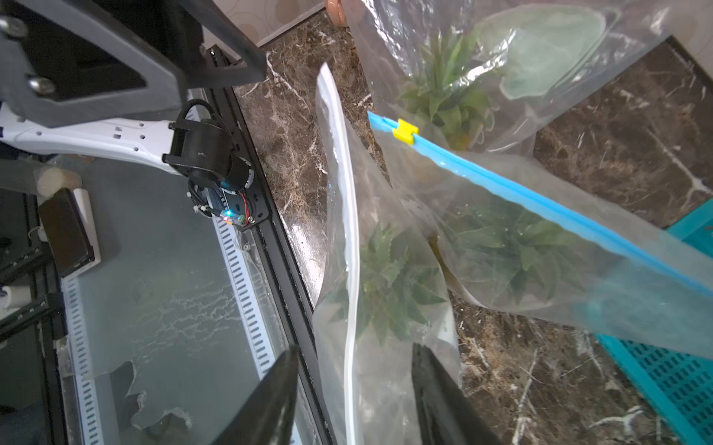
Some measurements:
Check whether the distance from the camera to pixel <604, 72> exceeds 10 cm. yes
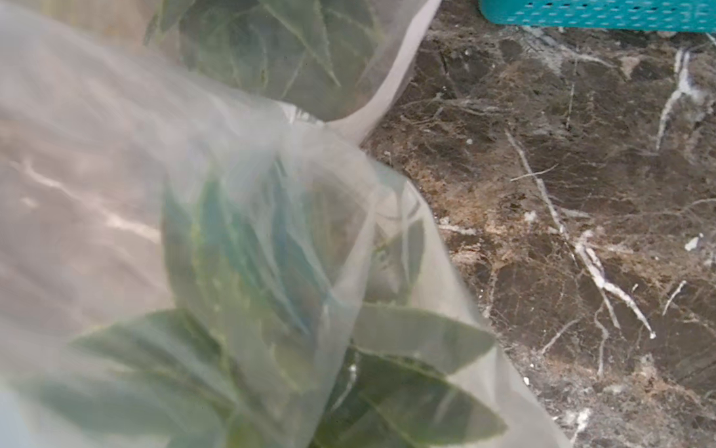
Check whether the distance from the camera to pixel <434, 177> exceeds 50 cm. no
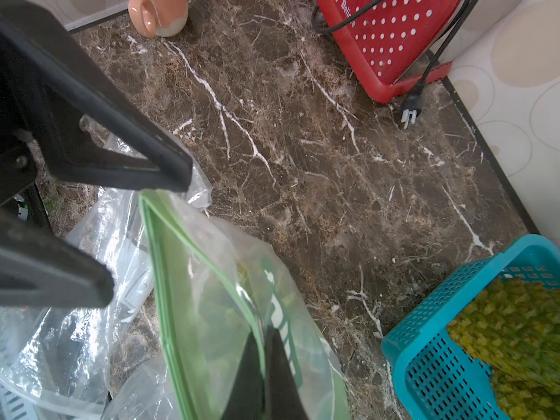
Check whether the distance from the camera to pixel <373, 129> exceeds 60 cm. no
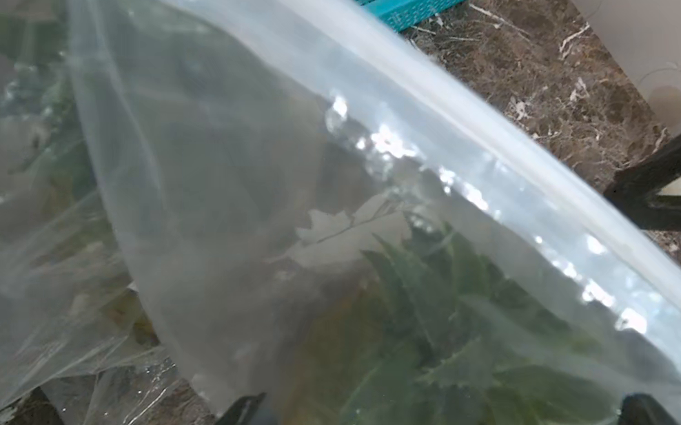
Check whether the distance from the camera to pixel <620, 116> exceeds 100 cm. no
